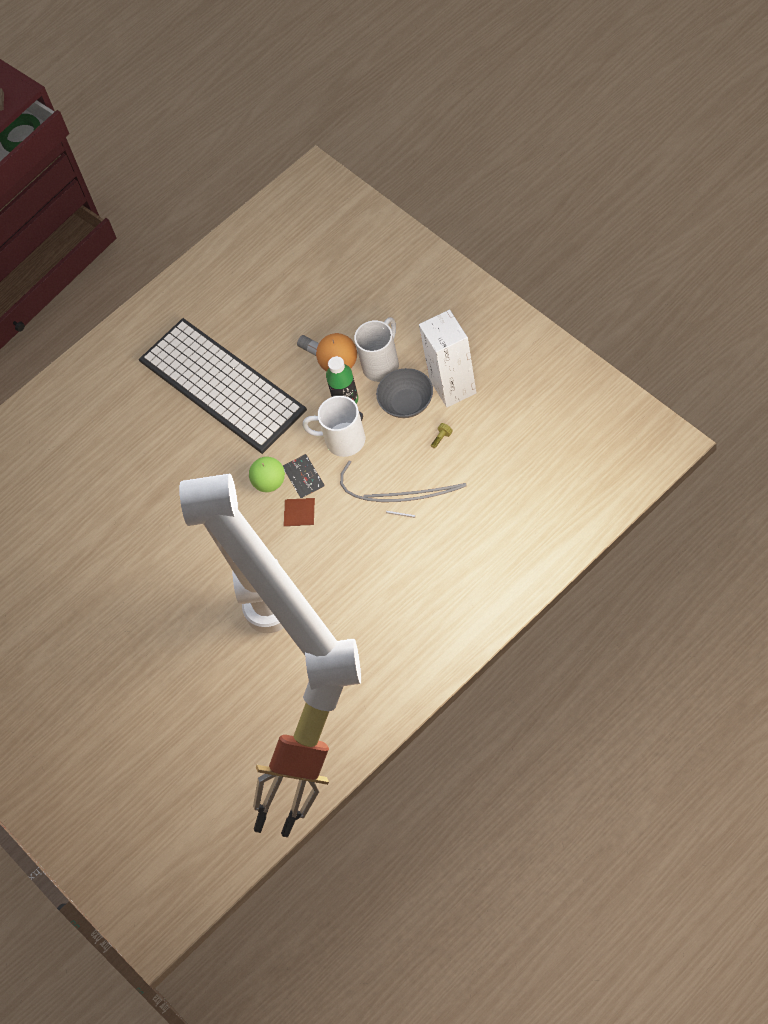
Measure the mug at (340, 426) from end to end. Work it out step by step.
True span ≈ 11.3 cm
Endpoints: (320, 406), (361, 447)
Span in the image = √((361 − 320)² + (447 − 406)²) = 58 px
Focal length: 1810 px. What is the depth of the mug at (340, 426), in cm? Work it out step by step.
Distance = focal length × true span / span in the image = 1810 × 11.3 / 58 = 352.6 cm
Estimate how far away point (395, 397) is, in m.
3.58
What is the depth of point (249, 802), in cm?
321.0
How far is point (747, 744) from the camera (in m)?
3.99
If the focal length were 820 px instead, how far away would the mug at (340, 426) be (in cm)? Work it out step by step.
Distance = focal length × true span / span in the image = 820 × 11.3 / 58 = 159.8 cm
